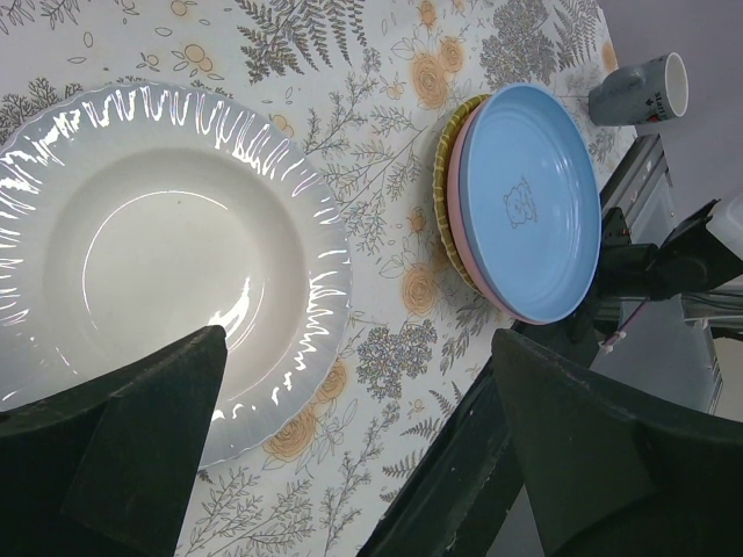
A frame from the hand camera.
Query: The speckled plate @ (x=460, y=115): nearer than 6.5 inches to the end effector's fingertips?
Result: No.
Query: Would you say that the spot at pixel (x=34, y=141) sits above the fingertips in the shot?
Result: Yes.
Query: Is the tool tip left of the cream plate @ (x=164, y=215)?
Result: No.
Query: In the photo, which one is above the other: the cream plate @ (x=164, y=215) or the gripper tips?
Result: The cream plate @ (x=164, y=215).
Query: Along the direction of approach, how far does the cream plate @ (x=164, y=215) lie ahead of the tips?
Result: 9.5 centimeters.
